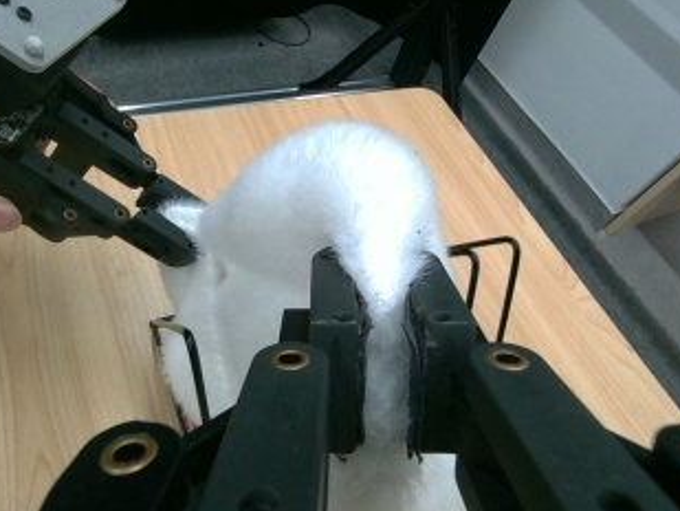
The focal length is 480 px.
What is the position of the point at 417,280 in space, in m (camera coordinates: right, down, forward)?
(0.015, 0.005, 0.097)

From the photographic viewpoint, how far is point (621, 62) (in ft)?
4.087

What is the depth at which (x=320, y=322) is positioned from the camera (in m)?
0.081

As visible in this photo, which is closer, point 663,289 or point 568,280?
point 568,280

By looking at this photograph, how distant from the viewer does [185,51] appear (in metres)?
1.424

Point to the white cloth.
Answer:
[328, 210]

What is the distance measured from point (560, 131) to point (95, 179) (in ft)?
4.604

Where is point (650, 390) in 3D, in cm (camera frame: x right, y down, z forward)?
(26.9, 11.7, 41.6)

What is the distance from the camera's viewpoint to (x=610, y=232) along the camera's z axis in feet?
4.606

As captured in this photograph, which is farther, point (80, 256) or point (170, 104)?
point (170, 104)

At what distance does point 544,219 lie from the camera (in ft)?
4.581

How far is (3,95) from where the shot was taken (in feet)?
0.557

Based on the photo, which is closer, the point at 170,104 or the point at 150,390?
the point at 150,390

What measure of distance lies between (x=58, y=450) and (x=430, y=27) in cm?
140.8

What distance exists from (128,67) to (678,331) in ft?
5.455

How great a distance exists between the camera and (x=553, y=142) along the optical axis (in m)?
1.477

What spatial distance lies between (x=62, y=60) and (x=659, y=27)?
1394mm

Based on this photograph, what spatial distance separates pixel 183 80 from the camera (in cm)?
135.7
